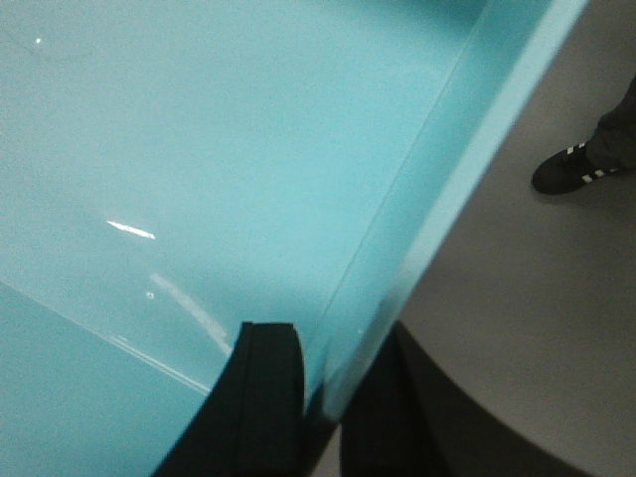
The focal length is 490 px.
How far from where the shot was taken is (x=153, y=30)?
0.641 ft

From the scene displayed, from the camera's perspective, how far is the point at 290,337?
104 mm

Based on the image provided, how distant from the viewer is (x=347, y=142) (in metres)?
0.199

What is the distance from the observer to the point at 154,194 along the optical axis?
20.5cm

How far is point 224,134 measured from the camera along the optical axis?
20.2 cm

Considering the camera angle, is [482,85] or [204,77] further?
[204,77]

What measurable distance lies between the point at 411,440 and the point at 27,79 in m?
0.203

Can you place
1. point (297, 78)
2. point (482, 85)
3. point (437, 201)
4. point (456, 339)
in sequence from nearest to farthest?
1. point (437, 201)
2. point (482, 85)
3. point (297, 78)
4. point (456, 339)

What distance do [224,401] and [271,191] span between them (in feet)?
0.415

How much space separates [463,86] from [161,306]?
5.96 inches

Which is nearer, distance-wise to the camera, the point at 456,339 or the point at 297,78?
the point at 297,78

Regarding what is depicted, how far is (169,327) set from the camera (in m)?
0.219

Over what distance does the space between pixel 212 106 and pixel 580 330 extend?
1.214m

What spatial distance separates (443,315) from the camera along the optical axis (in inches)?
41.08

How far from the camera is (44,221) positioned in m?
0.210

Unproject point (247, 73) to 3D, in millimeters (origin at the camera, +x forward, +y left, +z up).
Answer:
(197, 27, 60)

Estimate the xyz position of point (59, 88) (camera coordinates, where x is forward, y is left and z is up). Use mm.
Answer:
(201, 104, 54)

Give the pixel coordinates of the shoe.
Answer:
[571,167]
